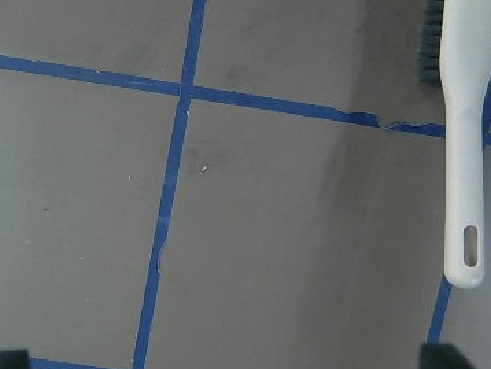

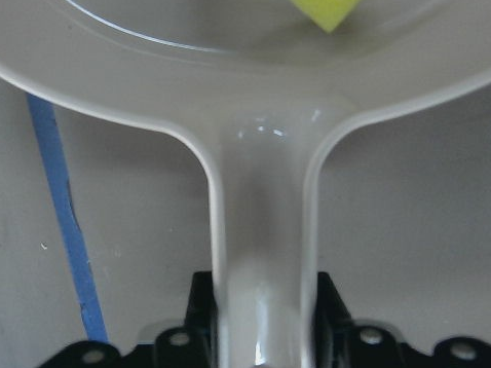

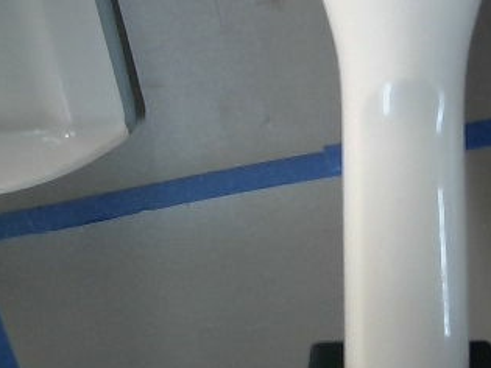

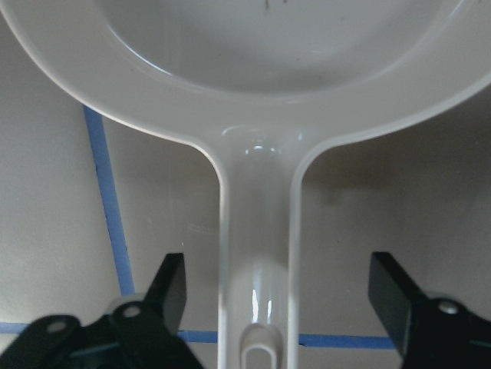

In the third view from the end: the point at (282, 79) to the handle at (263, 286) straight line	7 centimeters
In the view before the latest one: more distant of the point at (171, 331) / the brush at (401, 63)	the point at (171, 331)
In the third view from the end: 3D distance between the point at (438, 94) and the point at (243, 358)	10 centimeters
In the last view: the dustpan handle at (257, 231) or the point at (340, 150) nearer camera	the dustpan handle at (257, 231)
